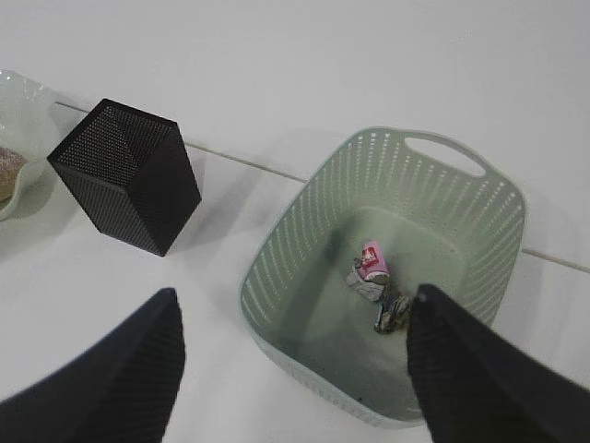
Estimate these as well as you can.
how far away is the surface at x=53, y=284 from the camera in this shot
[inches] 15.8
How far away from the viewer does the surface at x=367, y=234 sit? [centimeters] 42.3
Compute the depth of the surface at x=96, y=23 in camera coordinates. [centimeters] 61.7
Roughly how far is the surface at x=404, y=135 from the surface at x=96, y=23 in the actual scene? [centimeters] 47.2
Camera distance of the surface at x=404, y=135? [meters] 0.376
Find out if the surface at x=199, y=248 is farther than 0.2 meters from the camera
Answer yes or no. Yes.
